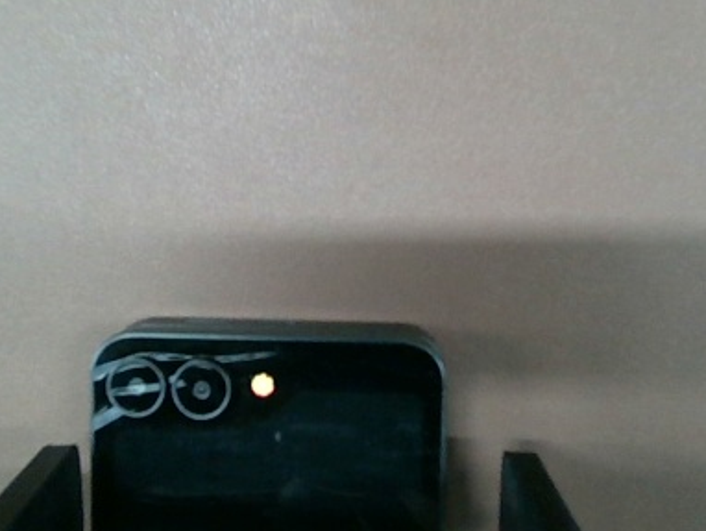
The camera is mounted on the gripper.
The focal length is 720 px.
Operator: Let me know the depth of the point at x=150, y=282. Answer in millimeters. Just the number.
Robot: 161
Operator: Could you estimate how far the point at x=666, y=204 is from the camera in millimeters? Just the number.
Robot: 153
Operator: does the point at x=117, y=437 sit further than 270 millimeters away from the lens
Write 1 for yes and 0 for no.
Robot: 0
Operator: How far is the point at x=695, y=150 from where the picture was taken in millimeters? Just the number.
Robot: 152
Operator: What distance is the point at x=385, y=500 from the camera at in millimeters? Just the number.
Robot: 144
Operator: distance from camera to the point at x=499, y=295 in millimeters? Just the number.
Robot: 157
